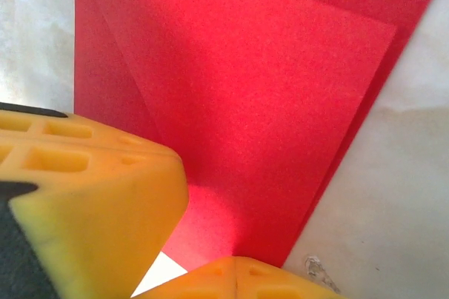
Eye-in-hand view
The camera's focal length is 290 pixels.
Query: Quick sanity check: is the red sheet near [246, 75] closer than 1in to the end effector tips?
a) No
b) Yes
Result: a)
